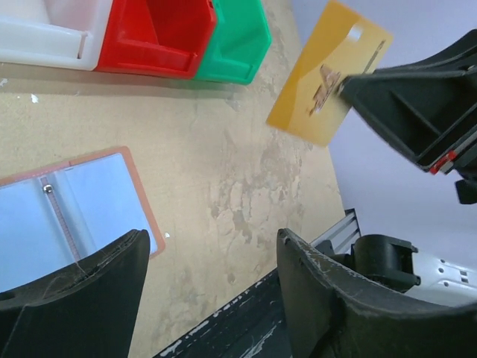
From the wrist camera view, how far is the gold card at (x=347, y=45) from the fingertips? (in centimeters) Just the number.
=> 14.9
